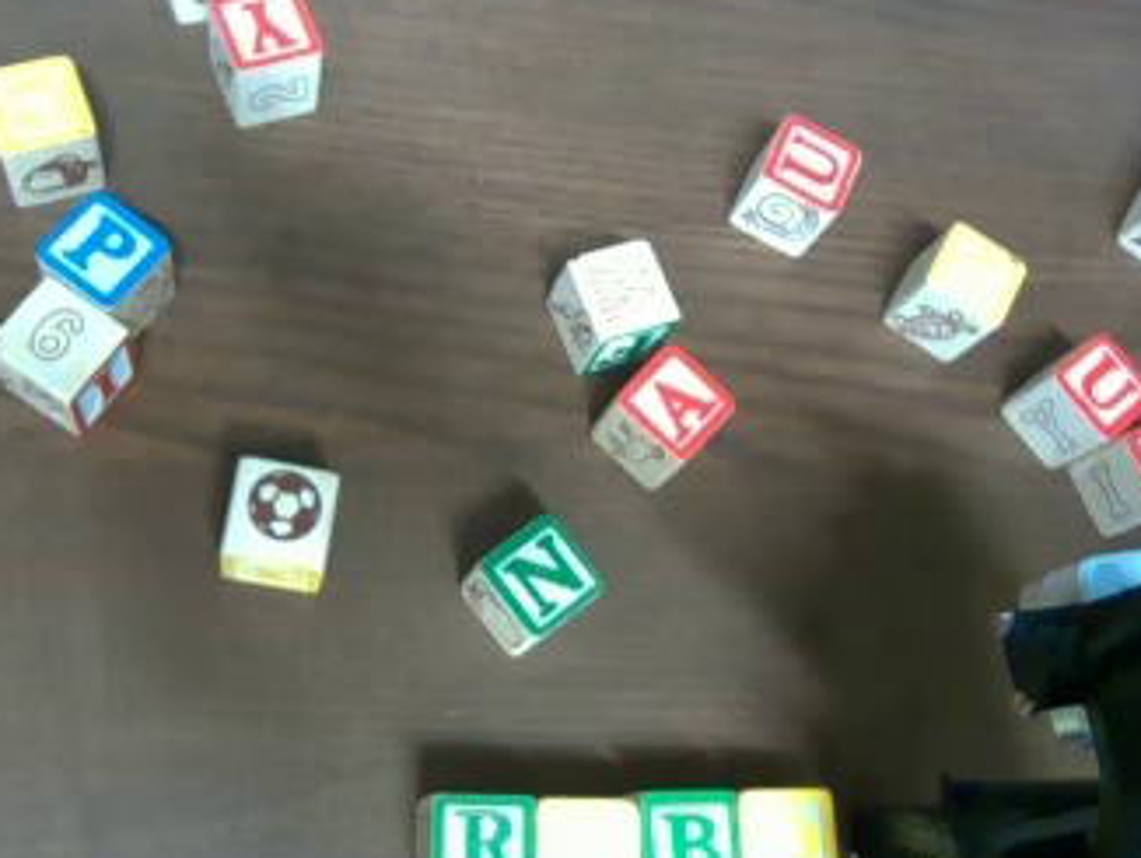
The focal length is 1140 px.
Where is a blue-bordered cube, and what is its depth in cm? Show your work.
Position in the image: (103, 253)
Opposite edges: (60, 223), (170, 297)
Size in pixels = sqrt((170 - 60)^2 + (297 - 223)^2) = 133 px
Physical size: about 3.8 cm
Distance from the camera = focal length * physical size / size in pixels = 1140 * 3.8 / 133 = 32.6 cm
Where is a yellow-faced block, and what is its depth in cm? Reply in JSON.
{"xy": [789, 828], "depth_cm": 33.1}
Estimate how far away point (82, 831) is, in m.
0.328
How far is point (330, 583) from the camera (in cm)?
35.7
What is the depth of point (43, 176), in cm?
35.9
